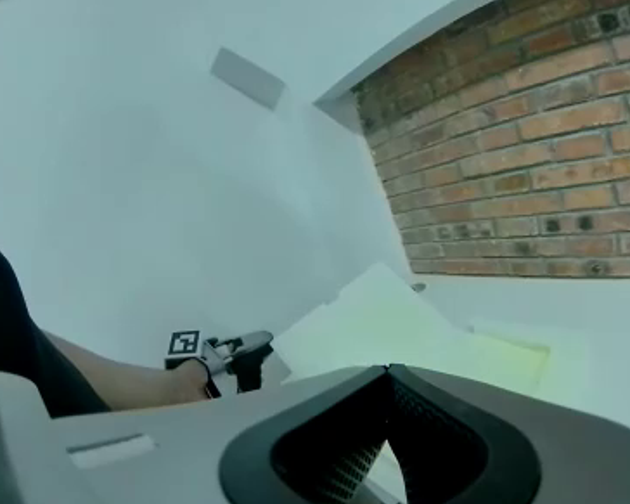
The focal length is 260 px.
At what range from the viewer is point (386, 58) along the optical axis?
0.551 m

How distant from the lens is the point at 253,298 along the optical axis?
84.2 cm

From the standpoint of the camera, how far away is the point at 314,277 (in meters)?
0.916

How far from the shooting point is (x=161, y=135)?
72.6 centimetres

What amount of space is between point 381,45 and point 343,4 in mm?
169

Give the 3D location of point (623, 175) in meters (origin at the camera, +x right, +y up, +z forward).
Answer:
(0.602, 0.157, 0.277)

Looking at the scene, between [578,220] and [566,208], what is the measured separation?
0.135 ft

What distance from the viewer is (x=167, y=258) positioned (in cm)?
74.7

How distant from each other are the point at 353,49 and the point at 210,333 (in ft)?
2.865

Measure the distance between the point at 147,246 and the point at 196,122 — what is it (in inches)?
15.30

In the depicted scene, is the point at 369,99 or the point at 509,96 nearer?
the point at 509,96

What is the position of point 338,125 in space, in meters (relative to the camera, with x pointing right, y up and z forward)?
(0.062, 0.411, 0.805)

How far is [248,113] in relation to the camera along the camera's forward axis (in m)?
0.819

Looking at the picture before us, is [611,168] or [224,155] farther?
[224,155]

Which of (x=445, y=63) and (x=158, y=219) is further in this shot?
(x=158, y=219)

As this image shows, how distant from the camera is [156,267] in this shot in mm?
736

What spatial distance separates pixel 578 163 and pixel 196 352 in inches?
32.70

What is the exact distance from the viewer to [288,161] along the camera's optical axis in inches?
34.42

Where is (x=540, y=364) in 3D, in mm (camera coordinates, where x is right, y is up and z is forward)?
(387, -212, 331)

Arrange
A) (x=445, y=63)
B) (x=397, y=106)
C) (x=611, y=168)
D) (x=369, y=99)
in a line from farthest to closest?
(x=369, y=99), (x=397, y=106), (x=445, y=63), (x=611, y=168)

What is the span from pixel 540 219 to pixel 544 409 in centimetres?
63.8

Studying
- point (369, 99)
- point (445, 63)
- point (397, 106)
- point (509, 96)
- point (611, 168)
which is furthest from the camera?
point (369, 99)

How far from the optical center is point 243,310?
0.831 metres
